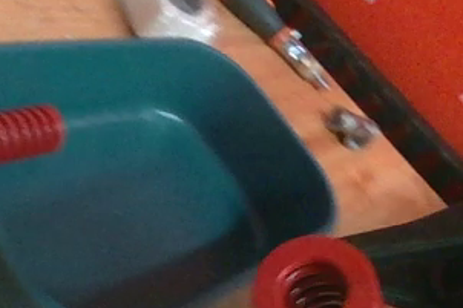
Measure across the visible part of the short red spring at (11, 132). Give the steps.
Physical span: about 2.8 cm
Opposite edges: (7, 110), (16, 160)
Span in the image = sqrt((16 - 7)^2 + (160 - 110)^2) = 51 px
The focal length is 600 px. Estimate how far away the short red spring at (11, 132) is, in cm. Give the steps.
Depth = focal length * physical span / span in the image = 600 * 2.8 / 51 = 32.9 cm
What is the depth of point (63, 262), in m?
0.321
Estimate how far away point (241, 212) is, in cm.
42.9
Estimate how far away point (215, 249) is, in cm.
39.0
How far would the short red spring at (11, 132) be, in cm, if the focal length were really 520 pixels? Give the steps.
Depth = focal length * physical span / span in the image = 520 * 2.8 / 51 = 28.5 cm
